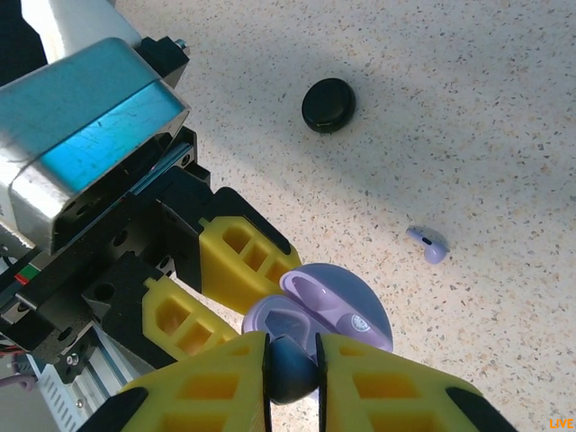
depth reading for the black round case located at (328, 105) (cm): 30.4
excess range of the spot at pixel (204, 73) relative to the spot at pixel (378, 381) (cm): 34.3
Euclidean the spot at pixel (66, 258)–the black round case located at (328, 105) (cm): 24.6
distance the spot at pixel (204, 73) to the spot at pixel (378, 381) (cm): 41.6
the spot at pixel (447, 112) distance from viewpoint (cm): 27.3
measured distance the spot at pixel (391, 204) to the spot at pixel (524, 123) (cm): 10.8
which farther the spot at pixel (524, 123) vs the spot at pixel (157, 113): spot at pixel (524, 123)
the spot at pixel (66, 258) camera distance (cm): 11.1
